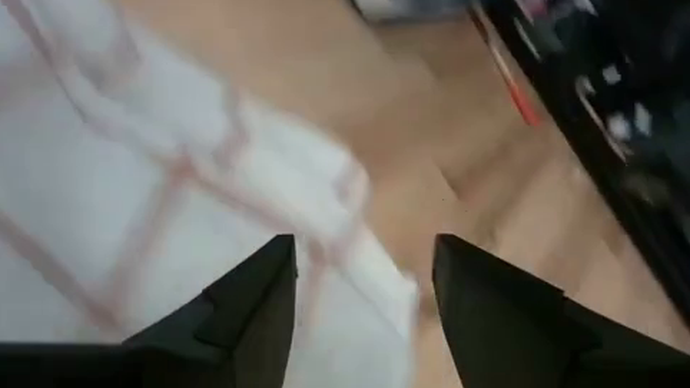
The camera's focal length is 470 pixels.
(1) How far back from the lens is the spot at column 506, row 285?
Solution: 8 cm
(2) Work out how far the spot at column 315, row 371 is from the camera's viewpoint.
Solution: 22 cm
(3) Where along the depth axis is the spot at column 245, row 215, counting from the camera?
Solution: 23 cm
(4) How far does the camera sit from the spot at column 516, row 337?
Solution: 7 cm
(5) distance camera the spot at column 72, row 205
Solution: 17 cm
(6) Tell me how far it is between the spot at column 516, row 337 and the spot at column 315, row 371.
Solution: 17 cm
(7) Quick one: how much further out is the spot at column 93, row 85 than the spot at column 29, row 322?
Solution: 5 cm
